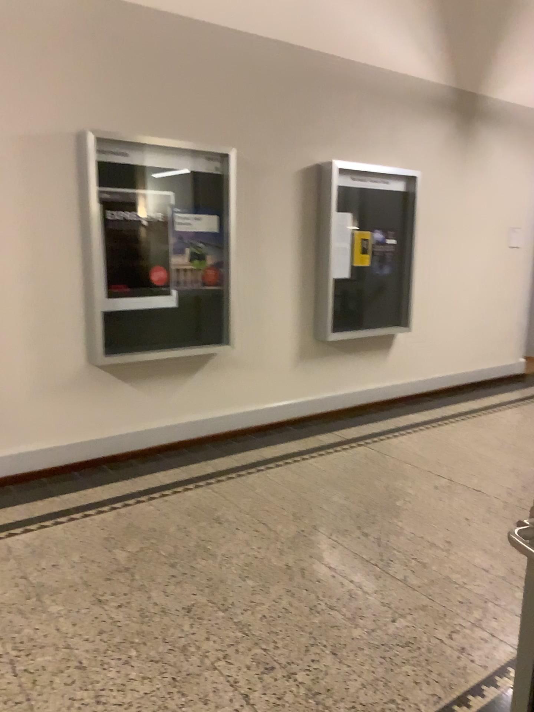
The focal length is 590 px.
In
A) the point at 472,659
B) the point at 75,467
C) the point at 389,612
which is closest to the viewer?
the point at 472,659

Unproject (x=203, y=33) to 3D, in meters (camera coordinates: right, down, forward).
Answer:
(-0.44, -2.21, 4.17)

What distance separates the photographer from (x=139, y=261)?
13.3 feet

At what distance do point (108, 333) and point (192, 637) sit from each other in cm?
222

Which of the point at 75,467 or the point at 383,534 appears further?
the point at 75,467

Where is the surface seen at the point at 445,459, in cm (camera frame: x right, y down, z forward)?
(130, 80, 429)

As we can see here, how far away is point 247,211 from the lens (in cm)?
462

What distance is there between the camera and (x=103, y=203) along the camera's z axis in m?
3.83

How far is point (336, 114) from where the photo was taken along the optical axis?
4957 millimetres

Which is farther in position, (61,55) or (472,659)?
(61,55)

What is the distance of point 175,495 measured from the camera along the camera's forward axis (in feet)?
11.9

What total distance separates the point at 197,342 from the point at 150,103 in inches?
66.2

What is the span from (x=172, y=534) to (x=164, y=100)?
2841mm

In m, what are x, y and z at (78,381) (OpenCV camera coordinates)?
(-1.27, 0.22, 4.00)

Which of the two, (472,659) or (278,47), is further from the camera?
(278,47)

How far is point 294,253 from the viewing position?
495 centimetres

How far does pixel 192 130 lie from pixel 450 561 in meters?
3.24

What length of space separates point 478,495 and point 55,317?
115 inches

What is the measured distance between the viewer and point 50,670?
6.97 ft

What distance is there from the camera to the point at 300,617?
96.7 inches

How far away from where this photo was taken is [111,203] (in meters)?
3.87

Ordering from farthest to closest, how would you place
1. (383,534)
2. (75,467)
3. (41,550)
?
(75,467) > (383,534) > (41,550)

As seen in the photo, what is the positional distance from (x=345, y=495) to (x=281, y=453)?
81cm
